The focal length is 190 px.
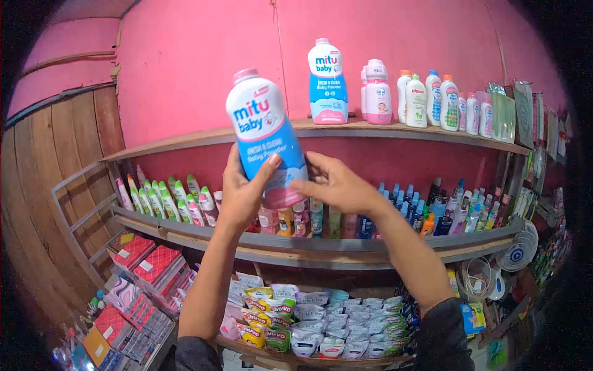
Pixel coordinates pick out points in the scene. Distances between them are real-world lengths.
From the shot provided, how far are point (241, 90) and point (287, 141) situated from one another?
98 mm

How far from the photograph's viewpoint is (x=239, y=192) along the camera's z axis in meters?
0.250

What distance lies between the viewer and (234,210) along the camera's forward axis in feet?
0.801

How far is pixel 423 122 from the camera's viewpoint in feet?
1.202

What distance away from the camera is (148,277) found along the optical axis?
62.5 cm

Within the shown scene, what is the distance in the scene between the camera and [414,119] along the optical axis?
368mm

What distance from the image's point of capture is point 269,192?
0.294 m

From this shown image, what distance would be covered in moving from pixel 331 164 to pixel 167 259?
0.899 meters

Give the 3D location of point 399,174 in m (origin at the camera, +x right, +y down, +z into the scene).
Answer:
(0.411, -0.040, 0.614)

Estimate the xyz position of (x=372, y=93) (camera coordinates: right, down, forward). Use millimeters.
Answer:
(196, -214, 376)

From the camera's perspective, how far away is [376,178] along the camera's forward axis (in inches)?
25.30

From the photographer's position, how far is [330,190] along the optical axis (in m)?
0.252

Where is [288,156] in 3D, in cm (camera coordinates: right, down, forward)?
(0.0, -4.2, 27.5)

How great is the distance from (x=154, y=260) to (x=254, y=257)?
61.3cm

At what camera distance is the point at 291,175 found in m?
0.280

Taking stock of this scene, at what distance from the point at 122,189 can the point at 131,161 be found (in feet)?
0.627
